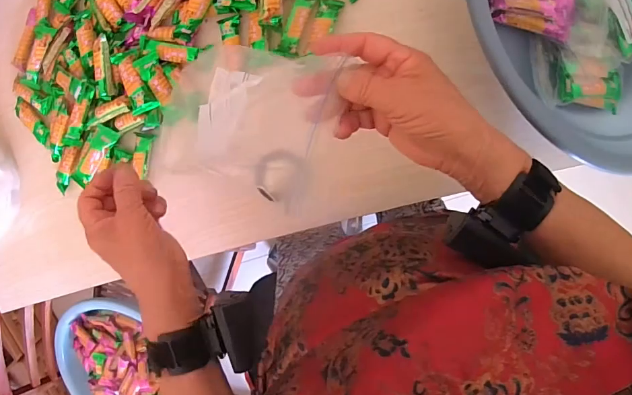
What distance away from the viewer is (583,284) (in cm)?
20.4

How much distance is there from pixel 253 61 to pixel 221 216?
0.24m

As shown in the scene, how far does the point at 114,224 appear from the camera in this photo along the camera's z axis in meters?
0.30

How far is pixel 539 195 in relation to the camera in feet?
0.87

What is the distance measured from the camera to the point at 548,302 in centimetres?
20.4

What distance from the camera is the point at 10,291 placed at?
0.55 metres

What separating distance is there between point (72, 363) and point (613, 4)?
48.53 inches

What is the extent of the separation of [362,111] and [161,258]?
0.643ft

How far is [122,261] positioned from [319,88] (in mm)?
203

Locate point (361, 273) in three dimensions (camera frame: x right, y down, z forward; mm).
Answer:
(36, 59, 318)

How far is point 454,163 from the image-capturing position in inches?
11.29

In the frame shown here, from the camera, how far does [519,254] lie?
0.30 metres

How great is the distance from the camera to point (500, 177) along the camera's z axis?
0.27m

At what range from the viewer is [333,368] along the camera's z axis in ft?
0.76

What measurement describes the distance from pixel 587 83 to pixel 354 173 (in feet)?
1.01

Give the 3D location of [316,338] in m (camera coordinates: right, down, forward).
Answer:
(0.000, 0.105, 0.295)

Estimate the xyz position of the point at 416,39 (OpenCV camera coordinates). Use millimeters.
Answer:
(117, -189, 454)
